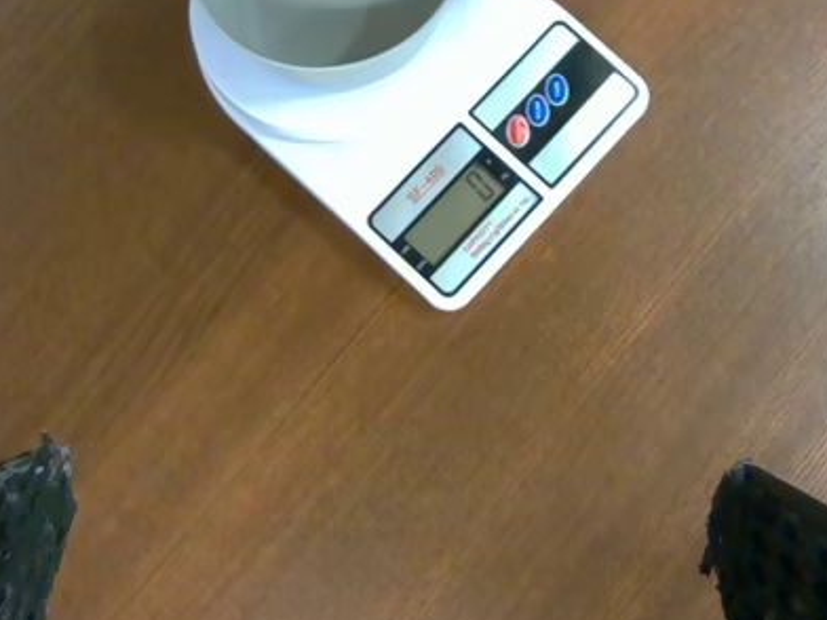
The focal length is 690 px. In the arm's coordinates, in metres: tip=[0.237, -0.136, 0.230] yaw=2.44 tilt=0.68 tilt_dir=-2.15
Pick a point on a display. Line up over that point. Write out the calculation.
Display: pixel (477, 190)
Where the gripper would land: (450, 432)
Offset right in the picture ≈ 0.015 m
Offset up in the picture ≈ 0.114 m
Picture right, in the arm's axes = (cos(yaw), sin(yaw)) = (cos(2.44), sin(2.44)) = (-0.764, 0.645)
Picture up, in the arm's axes = (-sin(yaw), cos(yaw)) = (-0.645, -0.764)
Move = offset right × picture right + offset up × picture up = 0.015 × (-0.764, 0.645) + 0.114 × (-0.645, -0.764) = (-0.085, -0.077) m
Target = tip + move = (0.237, -0.136) + (-0.085, -0.077) = (0.152, -0.213) m
Length of the move = √((-0.085)² + (-0.077)²) = 0.115 m
Lined up already (within 0.02 m)? 0.115 ≥ 0.02, so no
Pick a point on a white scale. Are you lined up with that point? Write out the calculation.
White scale: pixel (446, 155)
Where the gripper would land: (450, 432)
Offset right in the picture ≈ 0.000 m
Offset up in the picture ≈ 0.131 m
Picture right, in the arm's axes = (cos(yaw), sin(yaw)) = (cos(2.44), sin(2.44)) = (-0.764, 0.645)
Picture up, in the arm's axes = (-sin(yaw), cos(yaw)) = (-0.645, -0.764)
Move = offset right × picture right + offset up × picture up = 0.000 × (-0.764, 0.645) + 0.131 × (-0.645, -0.764) = (-0.084, -0.100) m
Target = tip + move = (0.237, -0.136) + (-0.084, -0.100) = (0.153, -0.236) m
Length of the move = √((-0.084)² + (-0.100)²) = 0.131 m
Lined up (within 0.02 m)? 0.131 ≥ 0.02, so no
